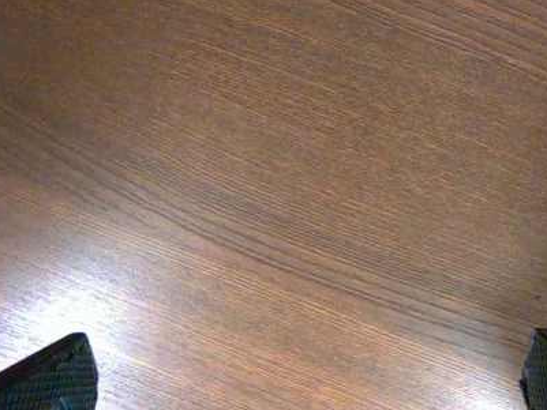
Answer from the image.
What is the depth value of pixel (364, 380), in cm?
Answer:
About 29.6 cm.
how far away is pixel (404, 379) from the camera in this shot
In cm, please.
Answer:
About 28.9 cm.
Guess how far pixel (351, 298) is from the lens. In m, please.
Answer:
0.286 m.
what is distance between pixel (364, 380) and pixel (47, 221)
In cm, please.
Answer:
Around 24.5 cm, point to point.
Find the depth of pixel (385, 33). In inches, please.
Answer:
Estimated at 9.8 in.
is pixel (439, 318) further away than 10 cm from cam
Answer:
yep
